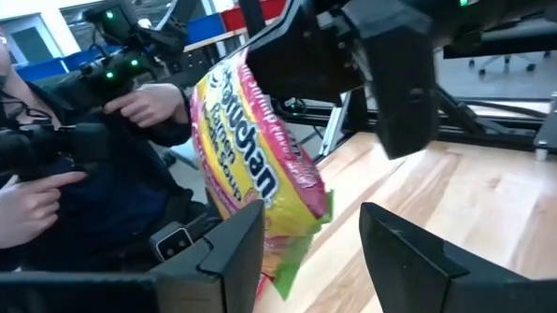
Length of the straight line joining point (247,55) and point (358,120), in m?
Roughly 0.500 metres.
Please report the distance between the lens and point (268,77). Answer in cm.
About 16.8 centimetres.
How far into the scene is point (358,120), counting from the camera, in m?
It's 0.629 metres away.
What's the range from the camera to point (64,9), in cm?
Approximately 349.1 centimetres.
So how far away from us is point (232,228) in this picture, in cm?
Point (232,228) sits about 8.1 centimetres away.
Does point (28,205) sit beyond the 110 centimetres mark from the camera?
No
